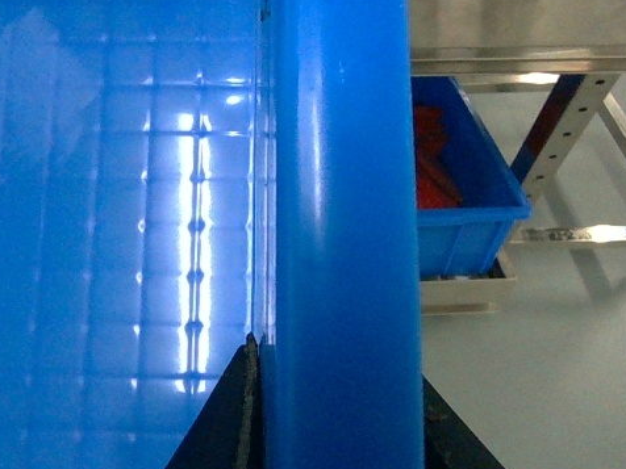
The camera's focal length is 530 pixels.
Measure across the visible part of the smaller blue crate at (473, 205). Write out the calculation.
Real size ≈ 34.7 cm
Opposite edges: (469, 104), (476, 274)
Size in the image = √((476 − 469)² + (274 − 104)²) = 170 px
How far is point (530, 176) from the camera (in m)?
0.93
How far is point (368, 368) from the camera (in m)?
0.06
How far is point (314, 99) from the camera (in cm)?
6.8
